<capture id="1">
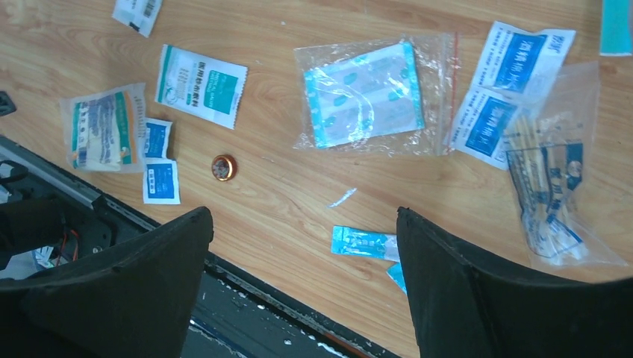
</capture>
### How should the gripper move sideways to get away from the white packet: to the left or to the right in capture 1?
right

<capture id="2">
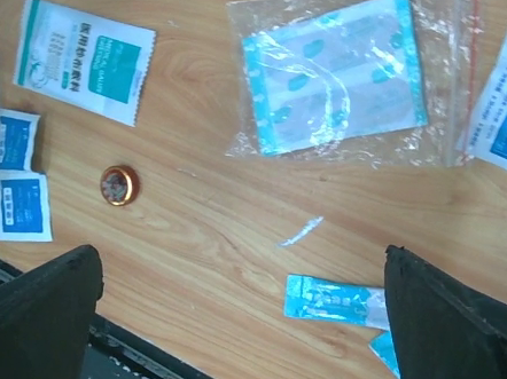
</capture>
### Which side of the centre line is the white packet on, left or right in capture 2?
left

